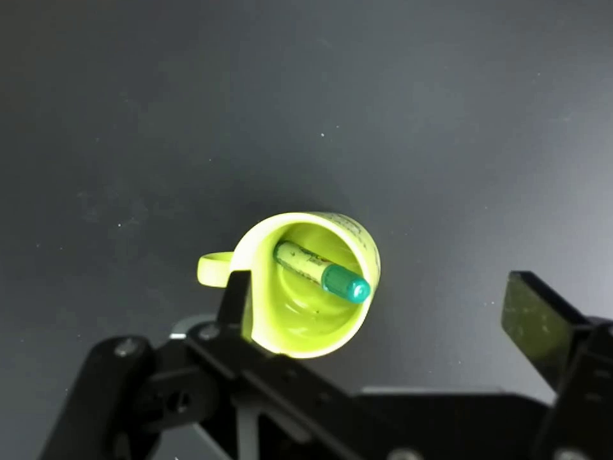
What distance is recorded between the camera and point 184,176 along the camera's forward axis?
39.3cm

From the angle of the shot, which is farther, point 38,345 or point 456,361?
point 38,345

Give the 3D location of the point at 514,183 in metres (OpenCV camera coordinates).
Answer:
(0.147, -0.033, 0.335)

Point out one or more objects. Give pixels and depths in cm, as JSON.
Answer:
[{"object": "marker", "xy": [323, 272], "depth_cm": 27.9}]

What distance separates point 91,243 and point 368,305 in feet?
0.905

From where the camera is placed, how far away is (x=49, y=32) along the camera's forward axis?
41.4 cm

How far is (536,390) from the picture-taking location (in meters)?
0.339

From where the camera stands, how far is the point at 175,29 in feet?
1.267

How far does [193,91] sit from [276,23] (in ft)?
0.285

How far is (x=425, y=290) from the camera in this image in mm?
353

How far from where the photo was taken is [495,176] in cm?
33.8

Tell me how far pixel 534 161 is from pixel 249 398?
304mm

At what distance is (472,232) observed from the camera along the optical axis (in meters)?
0.343

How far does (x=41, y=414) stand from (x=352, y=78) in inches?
16.55

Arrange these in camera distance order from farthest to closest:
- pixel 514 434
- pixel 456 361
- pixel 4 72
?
pixel 4 72 > pixel 456 361 > pixel 514 434

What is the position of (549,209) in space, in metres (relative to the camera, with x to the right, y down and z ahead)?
(0.168, -0.014, 0.330)

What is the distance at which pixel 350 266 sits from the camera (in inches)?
14.30
